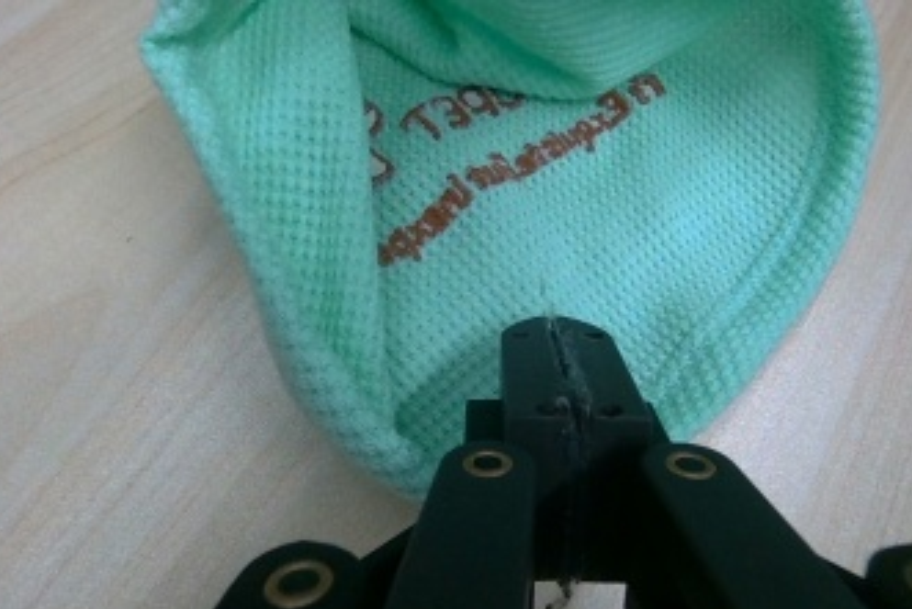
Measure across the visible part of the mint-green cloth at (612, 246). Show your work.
Physical span ≈ 10.5 cm
Edges: (241, 246), (838, 246)
Span in the image = 838 − 241 = 597 px
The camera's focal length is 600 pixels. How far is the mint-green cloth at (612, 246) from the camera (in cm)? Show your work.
Distance from the camera = focal length × physical span ÷ span in the image = 600 × 10.5 ÷ 597 = 10.6 cm
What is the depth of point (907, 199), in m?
0.140
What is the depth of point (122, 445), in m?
0.101
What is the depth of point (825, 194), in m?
0.115
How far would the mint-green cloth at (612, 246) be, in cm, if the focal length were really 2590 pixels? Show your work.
Distance from the camera = focal length × physical span ÷ span in the image = 2590 × 10.5 ÷ 597 = 45.6 cm
